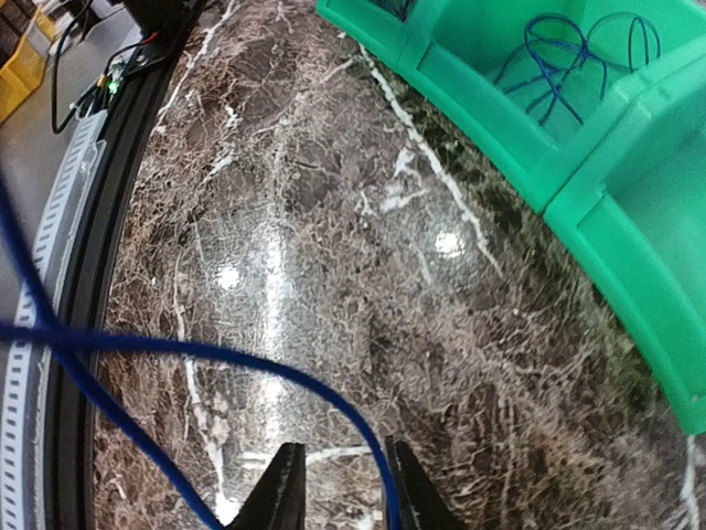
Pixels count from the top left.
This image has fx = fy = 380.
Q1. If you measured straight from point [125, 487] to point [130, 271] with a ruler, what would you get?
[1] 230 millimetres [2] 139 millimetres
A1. 2

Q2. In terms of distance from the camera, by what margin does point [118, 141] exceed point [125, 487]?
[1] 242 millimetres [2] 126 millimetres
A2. 2

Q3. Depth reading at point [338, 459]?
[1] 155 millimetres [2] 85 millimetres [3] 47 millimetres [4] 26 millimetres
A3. 1

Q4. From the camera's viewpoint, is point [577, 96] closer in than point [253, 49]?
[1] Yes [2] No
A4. 1

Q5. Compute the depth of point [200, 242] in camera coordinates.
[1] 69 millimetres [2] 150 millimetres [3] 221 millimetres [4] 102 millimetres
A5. 3

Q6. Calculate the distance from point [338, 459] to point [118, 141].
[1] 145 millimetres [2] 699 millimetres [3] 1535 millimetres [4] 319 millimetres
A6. 4

